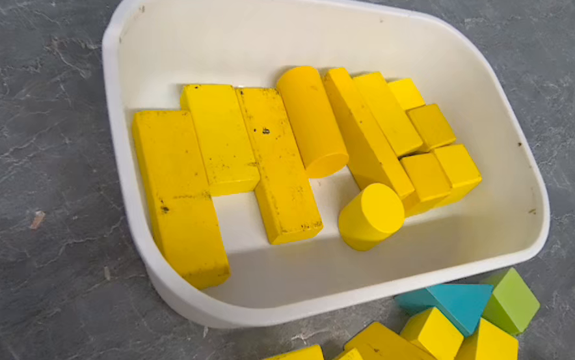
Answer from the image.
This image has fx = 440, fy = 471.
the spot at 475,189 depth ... 297 mm.
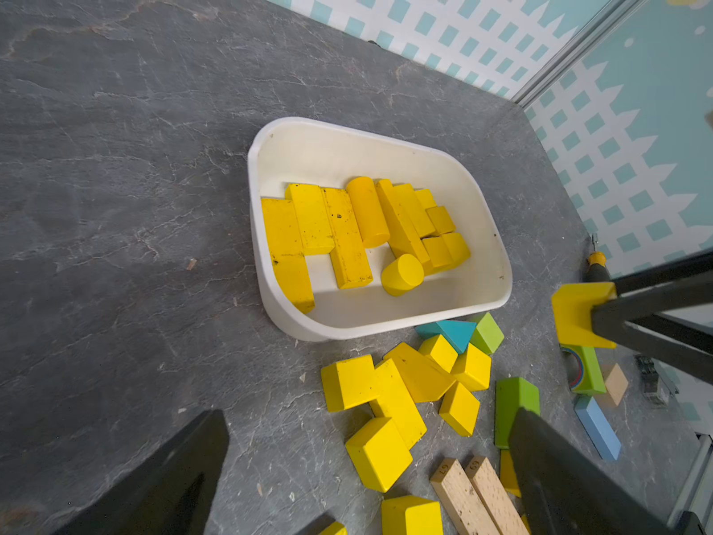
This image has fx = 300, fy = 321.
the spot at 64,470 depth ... 154 mm.
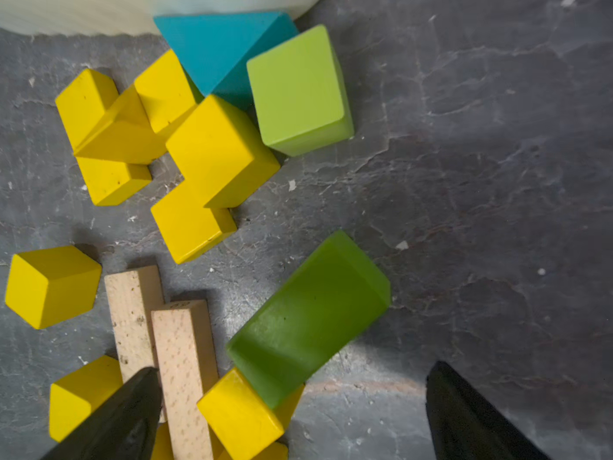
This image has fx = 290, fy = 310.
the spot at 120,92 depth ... 155 mm.
